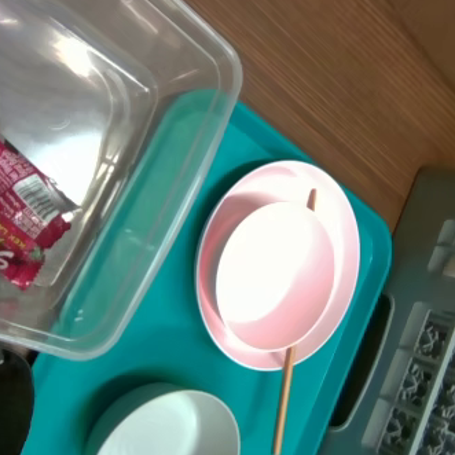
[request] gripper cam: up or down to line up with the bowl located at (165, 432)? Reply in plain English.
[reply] To point straight at the bowl located at (165, 432), the robot's hand shifts in its camera picture down.
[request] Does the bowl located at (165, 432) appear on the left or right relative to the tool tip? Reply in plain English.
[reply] The bowl located at (165, 432) lies to the gripper's left.
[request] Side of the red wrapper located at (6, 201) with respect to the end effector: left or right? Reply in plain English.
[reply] To reach the red wrapper, the hand has to go left.
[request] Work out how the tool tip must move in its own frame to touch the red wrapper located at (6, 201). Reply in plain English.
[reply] Measured from the fingertips in the tool frame, the red wrapper located at (6, 201) lies 0.144 m to the left, 0.030 m down and 0.174 m forward.
